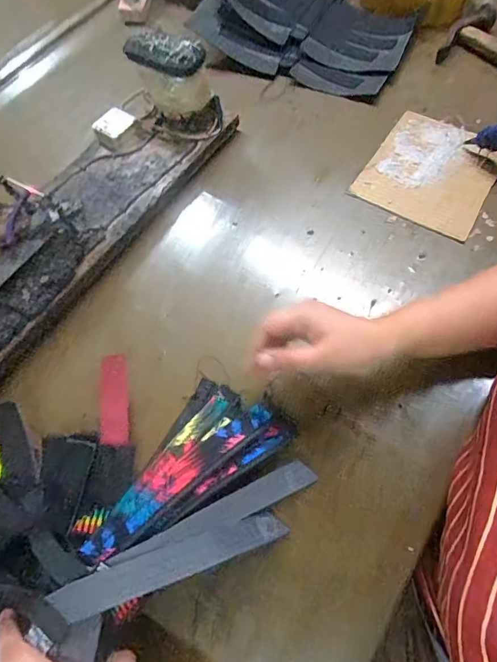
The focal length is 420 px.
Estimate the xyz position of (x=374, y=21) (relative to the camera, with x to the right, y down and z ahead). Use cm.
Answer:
(20.0, -48.6, 64.3)

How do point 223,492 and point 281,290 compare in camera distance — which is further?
point 281,290

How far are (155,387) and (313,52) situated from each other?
1.832 feet

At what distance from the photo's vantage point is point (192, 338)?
1.574 ft

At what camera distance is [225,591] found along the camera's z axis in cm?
38.0

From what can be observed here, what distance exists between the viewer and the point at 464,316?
358 mm

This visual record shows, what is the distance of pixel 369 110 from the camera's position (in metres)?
0.598

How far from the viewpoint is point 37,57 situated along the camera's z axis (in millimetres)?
766

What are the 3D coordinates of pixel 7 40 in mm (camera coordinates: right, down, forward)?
(-571, -702, 1108)

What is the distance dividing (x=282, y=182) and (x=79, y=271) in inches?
10.81

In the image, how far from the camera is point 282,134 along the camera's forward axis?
59.5 cm

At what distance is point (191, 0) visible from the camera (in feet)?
2.414

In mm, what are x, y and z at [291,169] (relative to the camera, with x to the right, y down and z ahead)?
(61, -218, 568)

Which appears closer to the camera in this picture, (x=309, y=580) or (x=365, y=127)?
(x=309, y=580)

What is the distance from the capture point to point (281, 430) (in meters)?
0.405

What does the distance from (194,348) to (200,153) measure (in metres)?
0.274

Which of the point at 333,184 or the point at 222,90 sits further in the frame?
the point at 222,90

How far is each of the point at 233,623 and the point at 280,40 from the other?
0.756m

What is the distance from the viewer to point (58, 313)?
0.491 m

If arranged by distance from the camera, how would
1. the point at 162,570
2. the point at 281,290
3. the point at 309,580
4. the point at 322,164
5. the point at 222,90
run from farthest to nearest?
1. the point at 222,90
2. the point at 322,164
3. the point at 281,290
4. the point at 309,580
5. the point at 162,570

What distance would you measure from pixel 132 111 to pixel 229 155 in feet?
0.498

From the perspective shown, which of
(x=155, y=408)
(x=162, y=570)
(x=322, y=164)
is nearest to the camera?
(x=162, y=570)

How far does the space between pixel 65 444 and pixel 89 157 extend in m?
0.381
